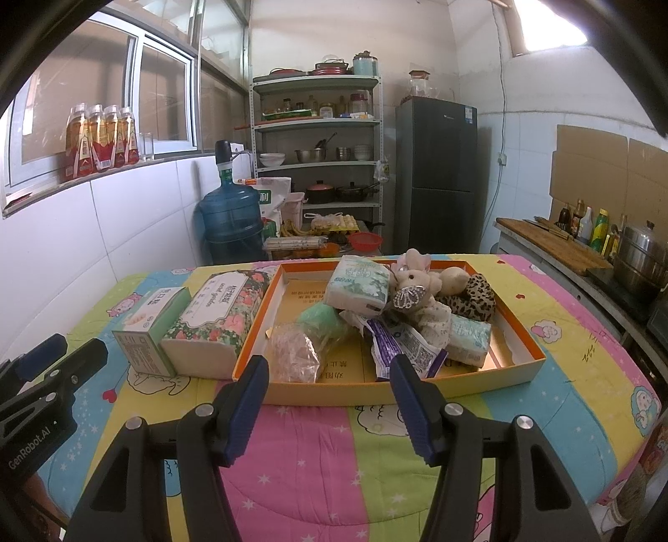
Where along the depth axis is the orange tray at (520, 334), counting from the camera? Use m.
about 0.230 m
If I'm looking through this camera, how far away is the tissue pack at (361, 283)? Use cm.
about 23.6 cm
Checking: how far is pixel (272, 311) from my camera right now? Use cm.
about 31.7 cm
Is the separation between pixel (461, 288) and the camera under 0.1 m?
no
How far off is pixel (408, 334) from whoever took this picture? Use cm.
about 22.3 cm
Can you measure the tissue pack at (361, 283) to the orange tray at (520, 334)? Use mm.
about 196 mm
